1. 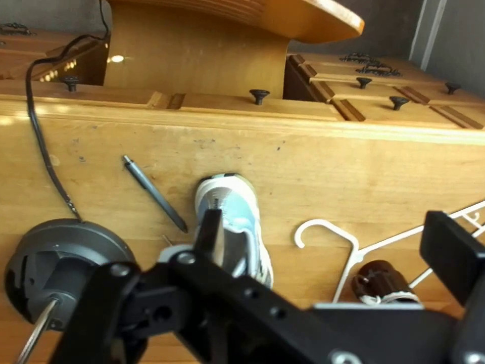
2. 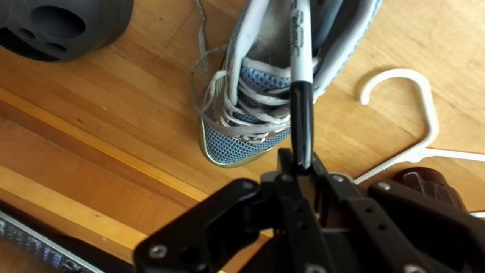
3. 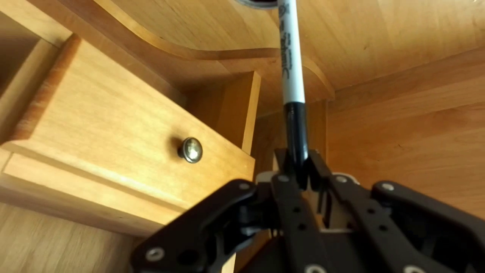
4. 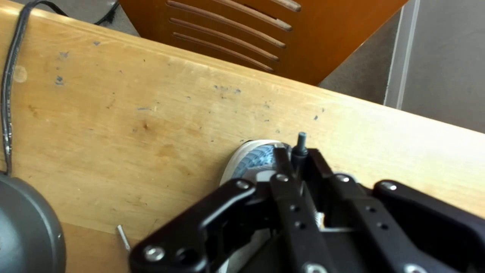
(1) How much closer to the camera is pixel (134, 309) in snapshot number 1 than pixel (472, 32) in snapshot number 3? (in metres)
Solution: 0.213 m.
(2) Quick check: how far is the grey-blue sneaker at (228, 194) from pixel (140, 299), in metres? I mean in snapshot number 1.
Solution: Roughly 0.349 m.
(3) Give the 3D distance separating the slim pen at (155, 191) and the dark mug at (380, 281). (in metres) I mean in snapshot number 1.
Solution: Roughly 0.345 m.
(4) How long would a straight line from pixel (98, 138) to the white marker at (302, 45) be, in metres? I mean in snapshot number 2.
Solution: Roughly 0.379 m.
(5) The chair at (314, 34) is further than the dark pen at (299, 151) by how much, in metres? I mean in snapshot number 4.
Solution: Roughly 0.238 m.
